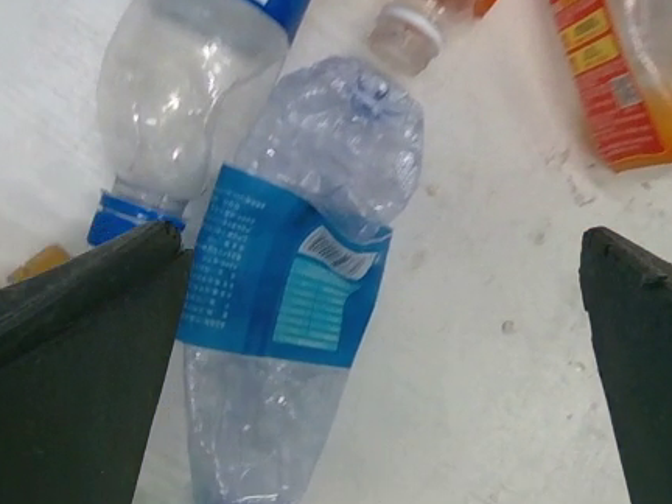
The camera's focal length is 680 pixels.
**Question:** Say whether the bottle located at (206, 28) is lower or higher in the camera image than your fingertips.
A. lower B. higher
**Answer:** B.

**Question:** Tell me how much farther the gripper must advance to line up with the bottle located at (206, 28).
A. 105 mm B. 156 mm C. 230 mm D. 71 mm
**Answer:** A.

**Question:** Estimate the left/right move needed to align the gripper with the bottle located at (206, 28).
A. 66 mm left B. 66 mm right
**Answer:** A.

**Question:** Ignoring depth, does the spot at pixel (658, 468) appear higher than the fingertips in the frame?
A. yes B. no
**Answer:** B.

